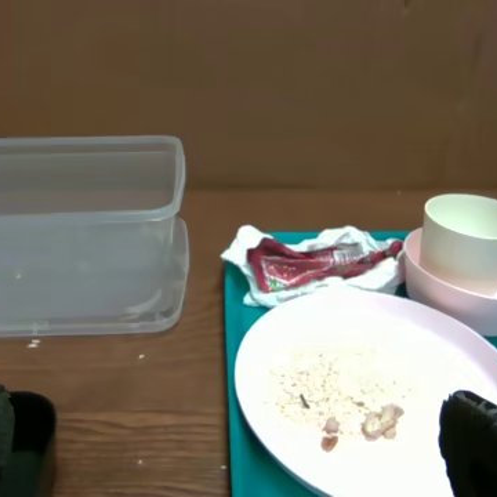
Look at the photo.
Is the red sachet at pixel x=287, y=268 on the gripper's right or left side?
right

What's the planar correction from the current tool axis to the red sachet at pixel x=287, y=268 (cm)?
right by 4.9 centimetres / down by 11.1 centimetres

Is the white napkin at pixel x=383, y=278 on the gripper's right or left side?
right

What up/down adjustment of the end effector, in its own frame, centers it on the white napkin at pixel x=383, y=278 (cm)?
down by 11.5 centimetres

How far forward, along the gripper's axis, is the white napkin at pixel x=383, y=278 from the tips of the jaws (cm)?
about 25.9 centimetres

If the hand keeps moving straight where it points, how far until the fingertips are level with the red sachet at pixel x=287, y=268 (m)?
about 0.268 metres

